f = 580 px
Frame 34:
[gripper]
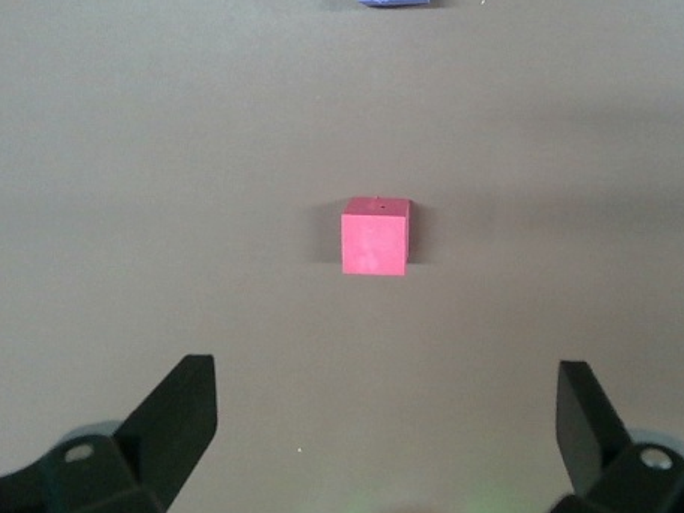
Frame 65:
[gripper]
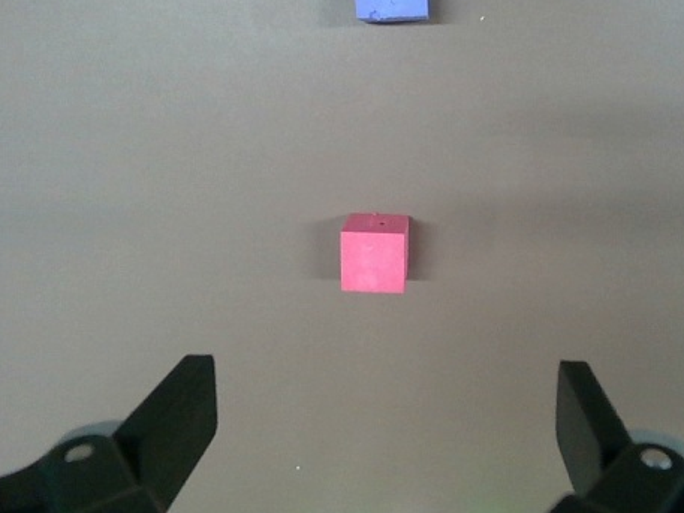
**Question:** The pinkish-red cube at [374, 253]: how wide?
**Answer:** About 2.5 inches.

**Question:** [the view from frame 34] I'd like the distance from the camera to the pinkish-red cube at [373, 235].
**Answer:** About 21.4 inches.

